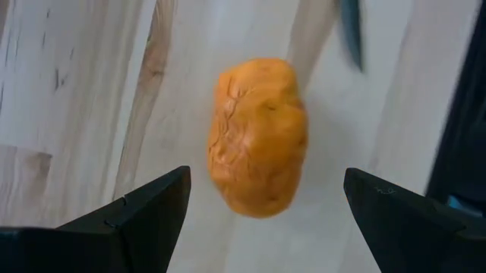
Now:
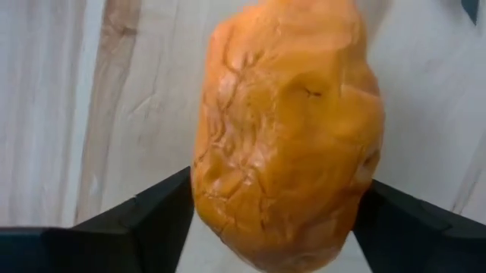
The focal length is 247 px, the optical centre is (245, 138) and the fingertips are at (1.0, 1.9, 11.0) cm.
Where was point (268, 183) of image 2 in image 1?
[252, 153]
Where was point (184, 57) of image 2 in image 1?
[193, 90]
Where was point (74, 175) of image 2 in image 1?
[113, 170]
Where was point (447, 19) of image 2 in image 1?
[348, 70]
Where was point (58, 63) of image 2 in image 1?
[108, 93]
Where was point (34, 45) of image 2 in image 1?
[93, 81]
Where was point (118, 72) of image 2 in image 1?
[149, 98]
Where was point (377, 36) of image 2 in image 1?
[310, 81]
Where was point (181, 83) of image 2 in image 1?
[191, 106]
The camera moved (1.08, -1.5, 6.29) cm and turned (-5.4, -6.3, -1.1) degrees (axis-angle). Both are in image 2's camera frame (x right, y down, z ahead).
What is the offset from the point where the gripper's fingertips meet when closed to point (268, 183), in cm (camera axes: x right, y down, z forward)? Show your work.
Match in image 1: (252, 153)
Lens distortion: small
Without the rotation = (252, 153) rotated by (5.4, 6.3, 1.1) degrees = (279, 130)
Disparity in y = 130 - 183 = -53 px
Pixels from centre = 130 - 138 = -8 px
Depth = (focal length * move down - pixels from centre * move ahead) / disparity = (247 * (-1.5) - (-8) * 6.29) / (-53) = (-370.5 - (-50.32)) / (-53) = -320.18 / (-53) = 6.0 cm
Right of the camera = (x - centre x) * depth / focal length = (268 - 245) * 6.0 / 247 = 0.6 cm
Down from the camera = (y - centre y) * depth / focal length = (183 - 138) * 6.0 / 247 = 1.1 cm
From the fingertips = (right, down, depth) - fingertips = (0.6, 1.1, 6.0) - (1.0, 1.9, 11.0) = (-0.4, -0.8, -5.0) cm
Is that point where the fingertips would close? no
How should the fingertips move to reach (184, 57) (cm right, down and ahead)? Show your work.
Match in image 1: (193, 90)
Lens distortion: small
Without the rotation = (193, 90) rotated by (5.4, 6.3, 1.1) degrees = (221, 66)
Disparity in x = 221 - 184 = 37 px
Pixels from centre = 221 - 245 = -24 px
Depth = (focal length * move right - pixels from centre * move ahead) / disparity = (247 * 1.08 - (-24) * 6.29) / 37 = (266.76 - (-150.96)) / 37 = 417.72 / 37 = 11.3 cm
Right of the camera = (x - centre x) * depth / focal length = (184 - 245) * 11.3 / 247 = -2.8 cm
Down from the camera = (y - centre y) * depth / focal length = (57 - 138) * 11.3 / 247 = -3.7 cm
From the fingertips = (right, down, depth) - fingertips = (-2.8, -3.7, 11.3) - (1.0, 1.9, 11.0) = (-3.8, -5.6, 0.3) cm
Is that point where the fingertips would close? no
